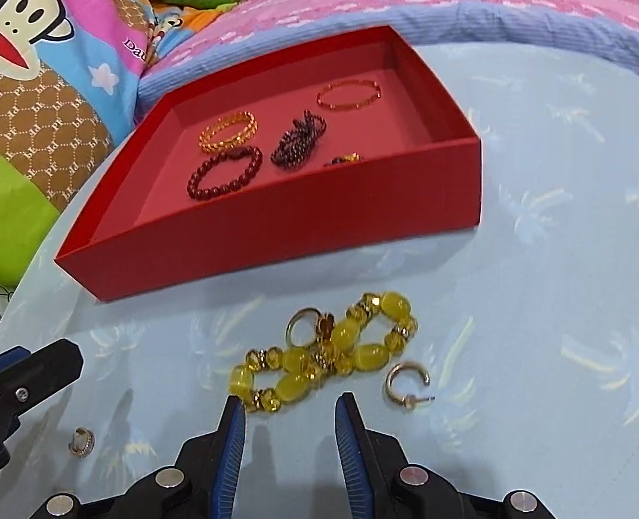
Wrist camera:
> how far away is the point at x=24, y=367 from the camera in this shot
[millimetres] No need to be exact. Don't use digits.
One hundred two millimetres.
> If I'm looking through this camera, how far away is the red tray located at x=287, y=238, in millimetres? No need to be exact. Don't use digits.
One hundred seventy-nine millimetres.
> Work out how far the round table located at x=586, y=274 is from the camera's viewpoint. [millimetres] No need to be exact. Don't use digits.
One hundred thirty-nine millimetres.
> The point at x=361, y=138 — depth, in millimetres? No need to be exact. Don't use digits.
Two hundred fifty-three millimetres.
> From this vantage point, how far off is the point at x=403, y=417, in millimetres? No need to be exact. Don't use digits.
One hundred twenty-seven millimetres.
